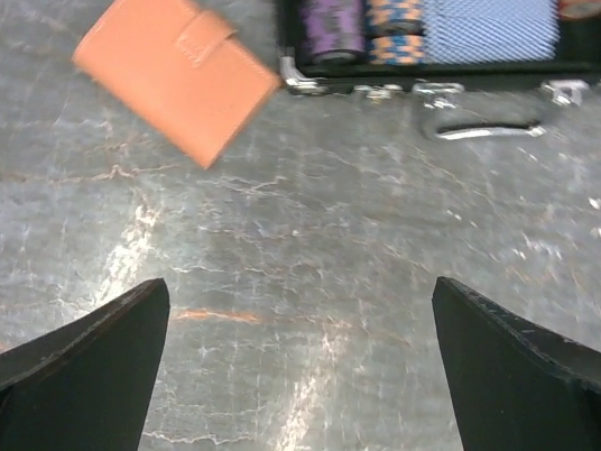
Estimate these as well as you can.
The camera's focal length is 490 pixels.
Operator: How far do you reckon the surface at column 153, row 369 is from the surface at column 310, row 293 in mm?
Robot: 206 millimetres
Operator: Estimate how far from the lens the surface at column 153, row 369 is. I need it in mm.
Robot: 135 millimetres
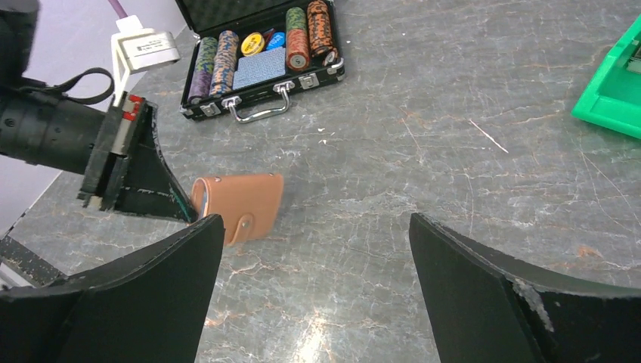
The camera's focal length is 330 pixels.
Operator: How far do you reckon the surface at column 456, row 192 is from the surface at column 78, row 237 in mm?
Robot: 586 millimetres
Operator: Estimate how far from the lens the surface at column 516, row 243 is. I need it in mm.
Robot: 341 millimetres
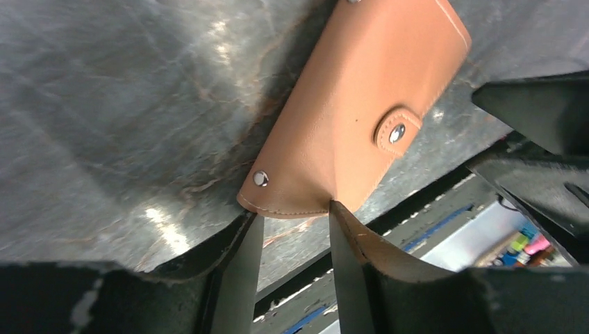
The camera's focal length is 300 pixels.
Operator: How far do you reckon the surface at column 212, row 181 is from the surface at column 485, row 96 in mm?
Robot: 166 millimetres
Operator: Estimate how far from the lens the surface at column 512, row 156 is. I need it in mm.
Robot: 134 millimetres
